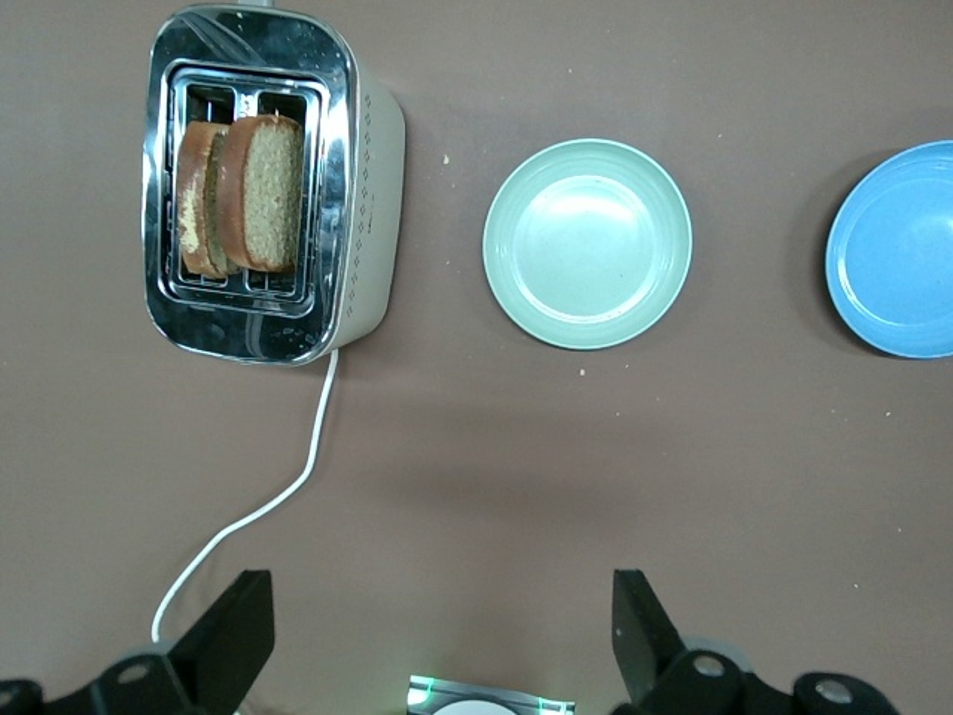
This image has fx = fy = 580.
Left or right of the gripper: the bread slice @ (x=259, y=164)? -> Left.
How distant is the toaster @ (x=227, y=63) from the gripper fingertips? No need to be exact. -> The toaster @ (x=227, y=63) is 392 mm away.
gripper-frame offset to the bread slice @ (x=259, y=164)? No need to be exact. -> It's 138 mm left, 175 mm up and 234 mm forward.
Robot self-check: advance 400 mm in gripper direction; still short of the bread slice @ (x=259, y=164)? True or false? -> False.
